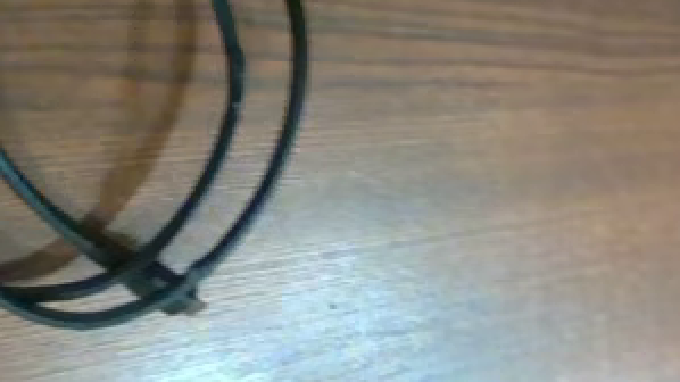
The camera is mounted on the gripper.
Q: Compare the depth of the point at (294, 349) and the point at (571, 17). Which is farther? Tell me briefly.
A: Probably the point at (571, 17).
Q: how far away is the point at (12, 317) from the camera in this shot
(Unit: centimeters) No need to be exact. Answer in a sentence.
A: The point at (12, 317) sits about 23 centimetres away.
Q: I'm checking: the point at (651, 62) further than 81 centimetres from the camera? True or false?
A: False.
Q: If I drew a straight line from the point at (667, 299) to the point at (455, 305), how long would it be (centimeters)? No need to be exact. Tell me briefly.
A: approx 18 centimetres
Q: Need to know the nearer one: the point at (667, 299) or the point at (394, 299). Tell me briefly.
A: the point at (394, 299)
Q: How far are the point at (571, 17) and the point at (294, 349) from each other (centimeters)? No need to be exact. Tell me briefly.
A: Straight line: 21 centimetres.
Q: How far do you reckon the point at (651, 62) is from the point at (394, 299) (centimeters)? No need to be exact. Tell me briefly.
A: Looks like 20 centimetres.
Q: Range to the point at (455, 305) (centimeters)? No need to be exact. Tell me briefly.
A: Somewhere near 36 centimetres.
